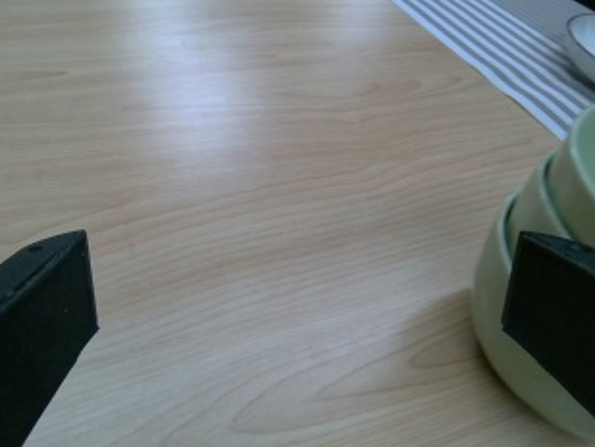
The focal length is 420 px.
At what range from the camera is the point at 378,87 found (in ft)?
1.195

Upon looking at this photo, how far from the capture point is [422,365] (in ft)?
0.671

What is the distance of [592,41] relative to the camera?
479 mm

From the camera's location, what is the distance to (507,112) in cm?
37.6

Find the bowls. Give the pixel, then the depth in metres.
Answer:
[594, 212], 0.131 metres

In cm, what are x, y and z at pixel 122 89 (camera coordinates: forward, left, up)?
(29.8, 13.0, 9.9)

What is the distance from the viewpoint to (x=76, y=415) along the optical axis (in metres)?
0.159

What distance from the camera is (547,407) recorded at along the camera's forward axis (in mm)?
182

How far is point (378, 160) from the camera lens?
11.78 inches

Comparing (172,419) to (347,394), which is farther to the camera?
(347,394)

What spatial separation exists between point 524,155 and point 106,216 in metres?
0.306

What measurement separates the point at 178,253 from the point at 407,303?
4.88 inches

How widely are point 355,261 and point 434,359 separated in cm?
6.3

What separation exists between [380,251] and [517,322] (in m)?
0.159

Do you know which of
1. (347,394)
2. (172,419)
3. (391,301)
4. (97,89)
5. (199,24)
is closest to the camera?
(172,419)

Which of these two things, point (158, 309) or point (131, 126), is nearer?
point (158, 309)

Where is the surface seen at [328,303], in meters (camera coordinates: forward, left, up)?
(0.216, -0.015, -0.041)

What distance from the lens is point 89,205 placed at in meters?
0.226
